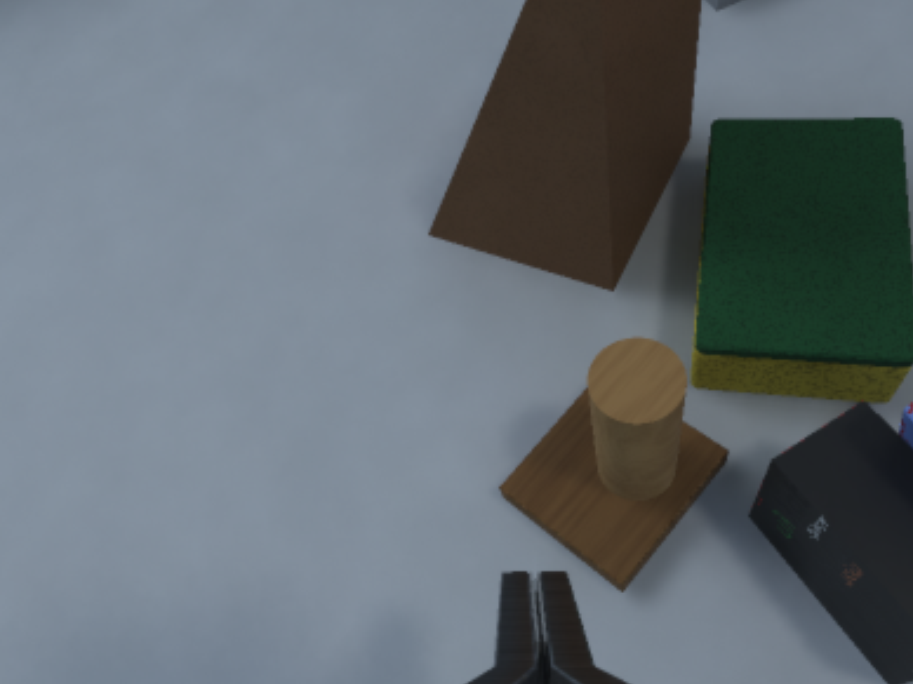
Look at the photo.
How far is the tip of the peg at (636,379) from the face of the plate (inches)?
3
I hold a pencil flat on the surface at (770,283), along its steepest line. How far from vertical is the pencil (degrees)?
90
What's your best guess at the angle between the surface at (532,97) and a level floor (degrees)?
90
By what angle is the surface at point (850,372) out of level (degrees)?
89
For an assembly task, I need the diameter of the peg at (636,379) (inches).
1
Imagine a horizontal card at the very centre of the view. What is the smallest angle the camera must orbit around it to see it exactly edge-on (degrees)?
57
